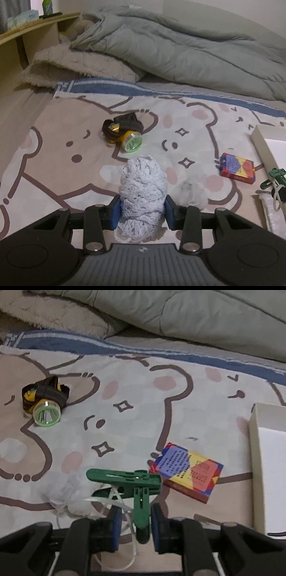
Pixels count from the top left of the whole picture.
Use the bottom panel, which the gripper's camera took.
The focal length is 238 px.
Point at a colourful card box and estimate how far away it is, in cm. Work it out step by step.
Position in the image: (189, 473)
Edges: (157, 457), (215, 484)
Size in pixels = √((215 - 157)² + (484 - 457)²) = 64 px
Real size ≈ 8.8 cm
Depth = focal length × real size / size in pixels = 238 × 8.8 / 64 = 32.7 cm
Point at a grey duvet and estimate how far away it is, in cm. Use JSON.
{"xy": [197, 292], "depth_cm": 56.7}
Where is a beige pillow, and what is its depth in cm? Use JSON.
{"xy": [44, 311], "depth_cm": 53.2}
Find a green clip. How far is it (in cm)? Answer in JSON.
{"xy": [130, 480], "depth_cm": 14.5}
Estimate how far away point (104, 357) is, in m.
0.513
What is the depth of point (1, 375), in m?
0.487
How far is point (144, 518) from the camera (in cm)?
12.9
